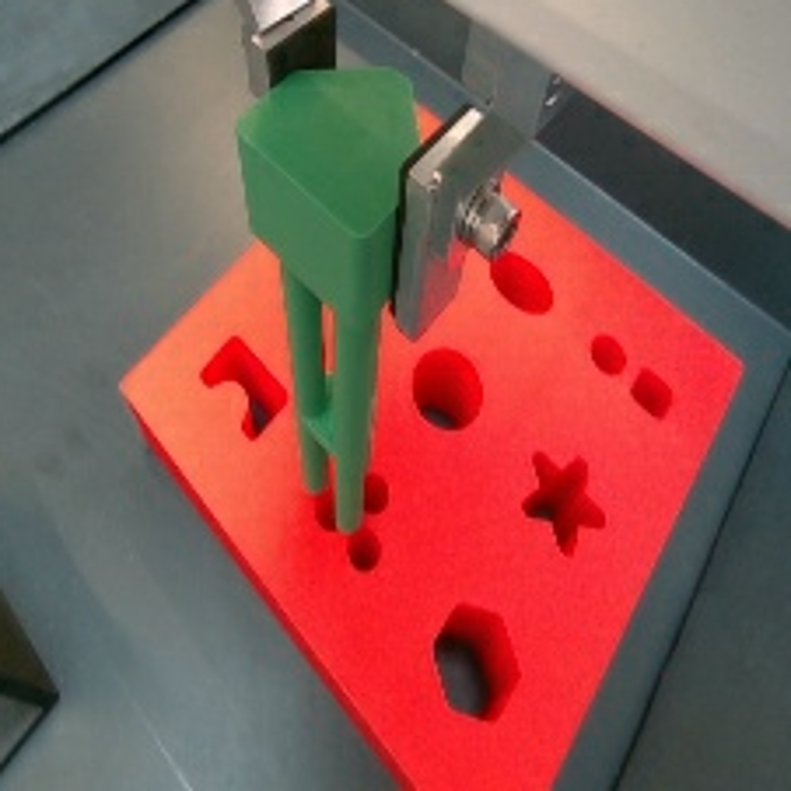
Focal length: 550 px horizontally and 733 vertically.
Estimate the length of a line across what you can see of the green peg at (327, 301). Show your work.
True size ≈ 13.6 cm
Opposite edges: (327, 71), (327, 481)
Size in pixels = 481 − 71 = 410 px
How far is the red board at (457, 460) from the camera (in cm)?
26.1
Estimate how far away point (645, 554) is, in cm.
24.3
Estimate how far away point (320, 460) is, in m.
0.23
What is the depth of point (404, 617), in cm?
23.2
